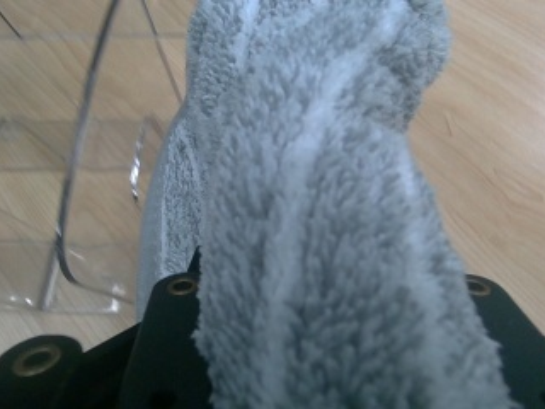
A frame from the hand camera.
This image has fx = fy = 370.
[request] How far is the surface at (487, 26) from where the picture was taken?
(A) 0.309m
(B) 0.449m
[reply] (A) 0.309m
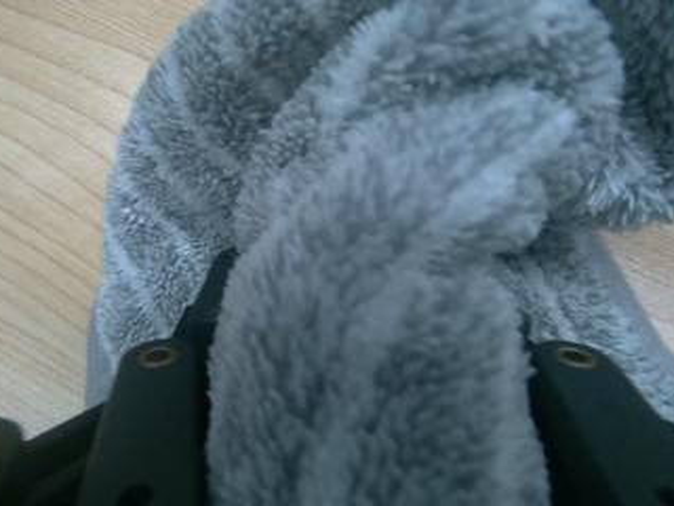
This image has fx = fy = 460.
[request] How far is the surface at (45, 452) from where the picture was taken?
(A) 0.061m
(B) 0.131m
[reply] (A) 0.061m
